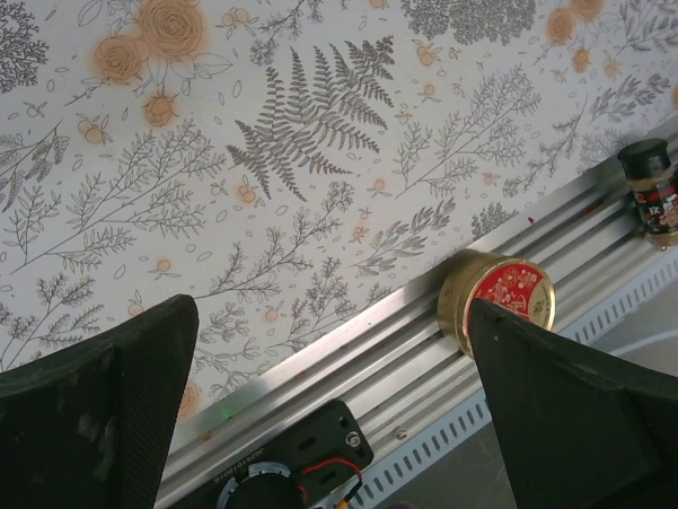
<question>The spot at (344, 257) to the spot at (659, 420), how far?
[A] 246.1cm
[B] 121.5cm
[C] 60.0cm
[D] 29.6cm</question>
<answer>[D] 29.6cm</answer>
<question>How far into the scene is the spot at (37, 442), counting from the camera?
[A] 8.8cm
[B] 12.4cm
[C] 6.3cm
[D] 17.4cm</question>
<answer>[C] 6.3cm</answer>
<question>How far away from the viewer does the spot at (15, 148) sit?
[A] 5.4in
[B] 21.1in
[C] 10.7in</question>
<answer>[C] 10.7in</answer>
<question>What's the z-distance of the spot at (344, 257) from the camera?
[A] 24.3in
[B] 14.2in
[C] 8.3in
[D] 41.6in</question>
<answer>[B] 14.2in</answer>
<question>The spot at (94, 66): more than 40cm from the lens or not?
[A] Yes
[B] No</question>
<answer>[B] No</answer>
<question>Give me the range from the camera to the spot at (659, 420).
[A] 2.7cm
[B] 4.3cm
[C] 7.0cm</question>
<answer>[C] 7.0cm</answer>
